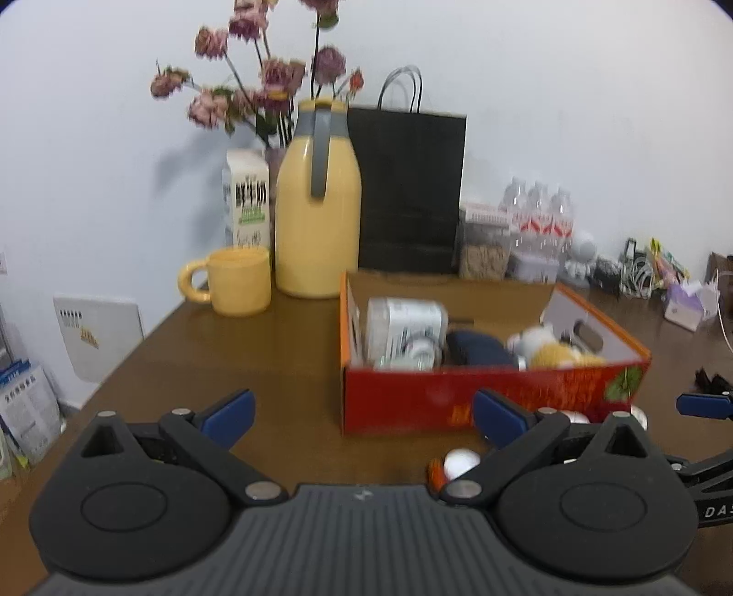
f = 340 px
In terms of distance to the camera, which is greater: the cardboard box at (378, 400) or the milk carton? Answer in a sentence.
It would be the milk carton.
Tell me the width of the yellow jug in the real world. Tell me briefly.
13.0 centimetres wide.
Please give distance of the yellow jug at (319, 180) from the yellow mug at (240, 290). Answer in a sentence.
It comes to 18.6 centimetres.
